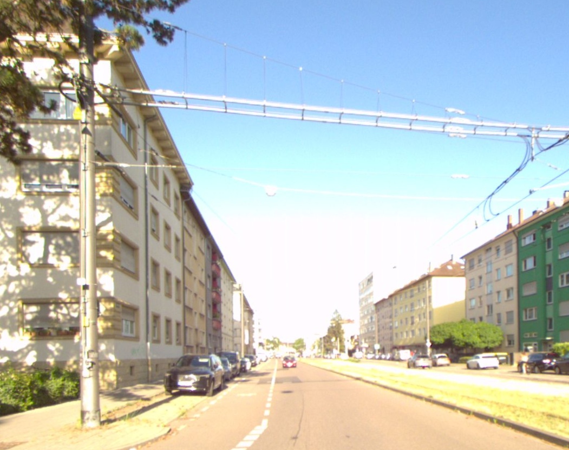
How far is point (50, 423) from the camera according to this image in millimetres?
11989

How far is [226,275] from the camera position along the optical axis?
235ft

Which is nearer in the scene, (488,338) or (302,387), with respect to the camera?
(302,387)

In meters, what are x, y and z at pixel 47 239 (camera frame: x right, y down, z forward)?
(-10.25, 0.86, 22.87)

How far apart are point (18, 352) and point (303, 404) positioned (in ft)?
44.1

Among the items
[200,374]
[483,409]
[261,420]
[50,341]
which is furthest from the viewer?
[50,341]

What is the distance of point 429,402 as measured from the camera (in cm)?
1271

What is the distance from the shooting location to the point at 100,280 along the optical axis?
877 inches

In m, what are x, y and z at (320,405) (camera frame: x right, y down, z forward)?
(1.09, 5.51, 14.44)

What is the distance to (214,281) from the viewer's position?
55.7 m

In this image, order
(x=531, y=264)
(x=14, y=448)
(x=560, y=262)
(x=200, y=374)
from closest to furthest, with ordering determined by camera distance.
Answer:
(x=14, y=448)
(x=200, y=374)
(x=560, y=262)
(x=531, y=264)

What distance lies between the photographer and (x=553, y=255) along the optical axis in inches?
1959

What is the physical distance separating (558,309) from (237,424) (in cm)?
4500

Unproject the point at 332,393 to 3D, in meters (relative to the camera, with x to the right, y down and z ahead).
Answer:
(1.77, 6.15, 17.29)

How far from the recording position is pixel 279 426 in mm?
11037

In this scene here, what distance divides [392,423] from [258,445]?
2.83 meters

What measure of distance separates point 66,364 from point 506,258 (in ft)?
172

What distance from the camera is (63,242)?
74.9 feet

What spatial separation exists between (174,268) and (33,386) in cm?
2141

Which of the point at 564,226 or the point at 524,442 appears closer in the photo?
the point at 524,442

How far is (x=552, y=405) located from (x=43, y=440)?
10872mm

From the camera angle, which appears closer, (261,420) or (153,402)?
(261,420)

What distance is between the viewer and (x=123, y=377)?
22007 mm
